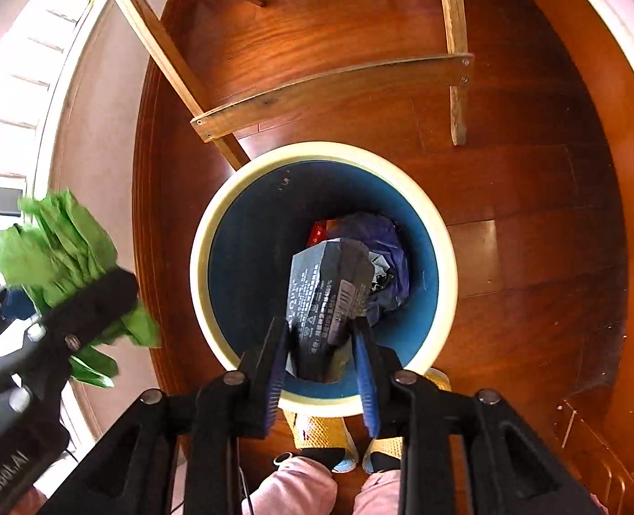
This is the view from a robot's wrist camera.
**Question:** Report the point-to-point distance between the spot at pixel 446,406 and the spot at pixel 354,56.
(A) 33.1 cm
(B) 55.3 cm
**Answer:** B

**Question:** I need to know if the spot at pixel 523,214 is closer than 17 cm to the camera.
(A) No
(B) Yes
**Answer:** A

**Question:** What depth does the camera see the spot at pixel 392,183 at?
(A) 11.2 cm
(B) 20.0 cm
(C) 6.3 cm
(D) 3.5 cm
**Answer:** B

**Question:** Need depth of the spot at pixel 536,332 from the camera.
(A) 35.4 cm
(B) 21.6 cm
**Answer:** A

